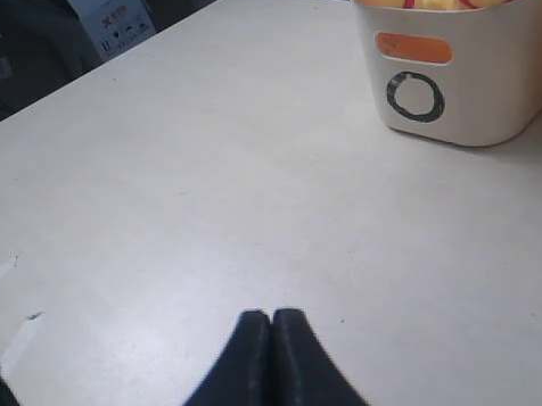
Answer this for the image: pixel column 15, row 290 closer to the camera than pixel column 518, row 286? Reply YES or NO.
NO
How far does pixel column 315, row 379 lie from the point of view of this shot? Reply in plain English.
Pixel column 315, row 379 is at a depth of 8.7cm.
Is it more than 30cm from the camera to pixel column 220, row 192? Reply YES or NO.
YES
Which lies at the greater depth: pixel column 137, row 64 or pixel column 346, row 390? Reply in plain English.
Of pixel column 137, row 64 and pixel column 346, row 390, the camera is farther from pixel column 137, row 64.
